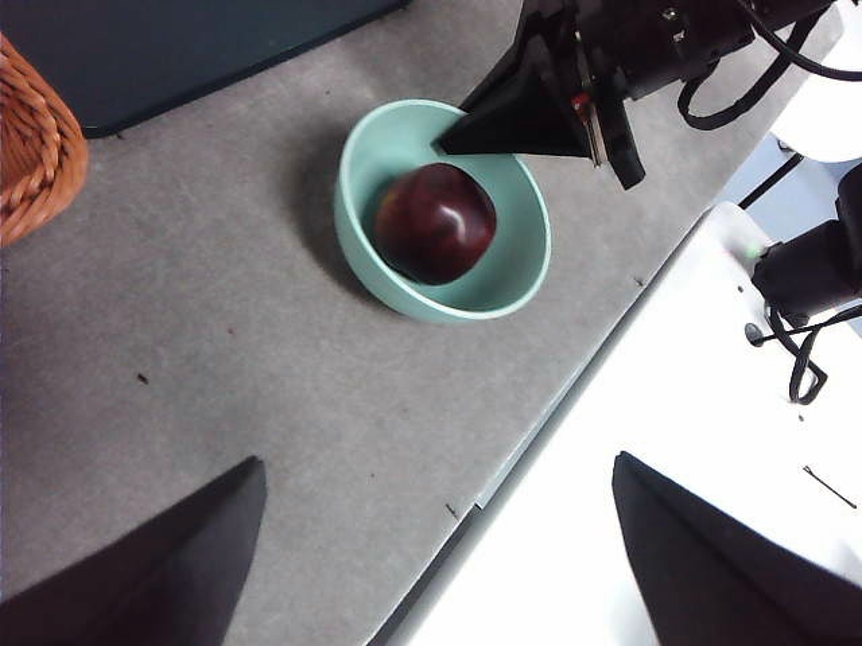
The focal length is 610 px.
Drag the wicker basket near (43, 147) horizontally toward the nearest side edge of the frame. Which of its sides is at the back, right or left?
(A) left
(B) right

B

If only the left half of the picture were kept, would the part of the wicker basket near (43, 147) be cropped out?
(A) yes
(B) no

B

